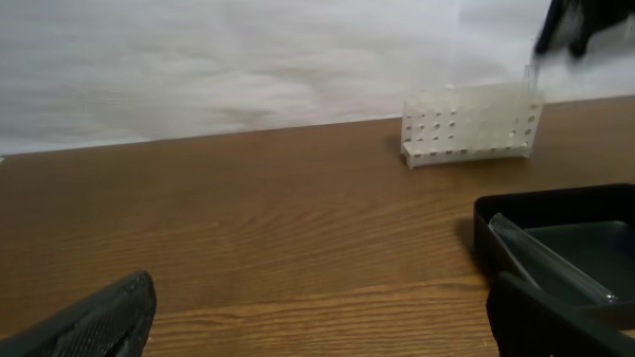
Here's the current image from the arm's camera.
1. gripper pushed 10 inches where it points... still short of the black tray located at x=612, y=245? (Y/N)
N
2. Where is the black tray left-right relative to the gripper fingers, and how far? Measure in inches.
10.9 inches right
3. What is the distance between the camera and the white rack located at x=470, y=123? Measure in inches.
Approx. 18.2 inches
4. Which way is the white rack from the fingertips, left or right, and how far? Measure in inches.
7.1 inches right
